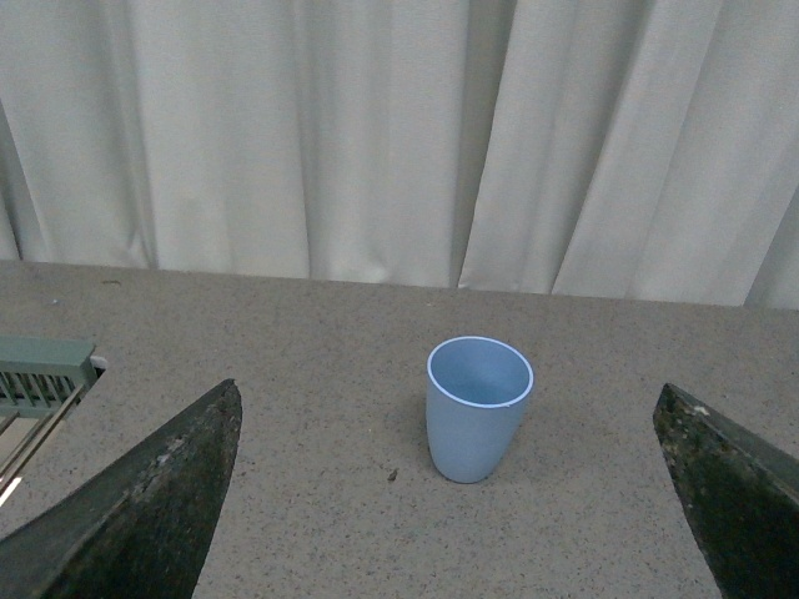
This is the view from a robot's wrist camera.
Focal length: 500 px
The real width of the blue cup is roughly 7.3 centimeters.
